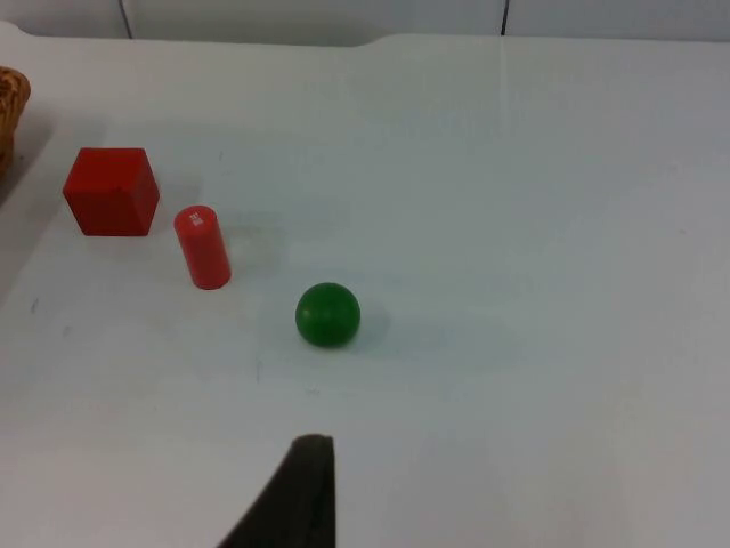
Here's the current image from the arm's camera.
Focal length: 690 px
Of the spot at 383,514 and the spot at 40,195, which sits deeper in the scene? -> spot at 40,195
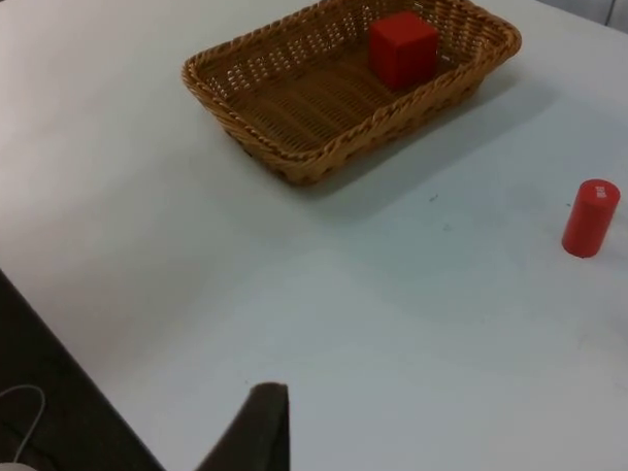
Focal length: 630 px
Of the spot at 124,240 and the spot at 159,82, which sits deeper in the scene? -> spot at 159,82
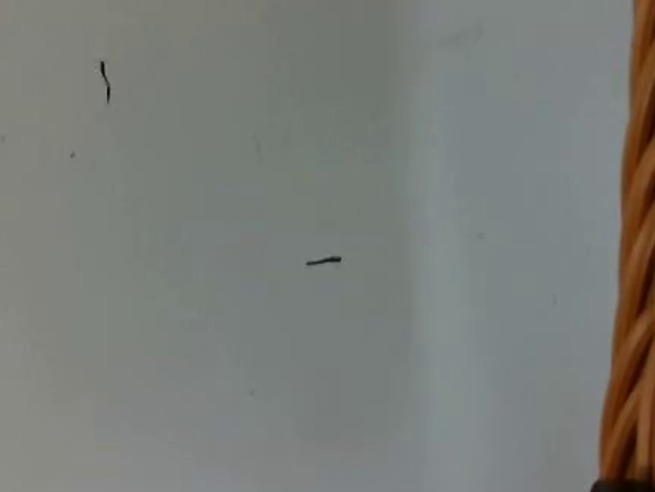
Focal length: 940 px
Of the spot at 629,491 and the spot at 361,442, which sits deeper in the scene? -> spot at 361,442
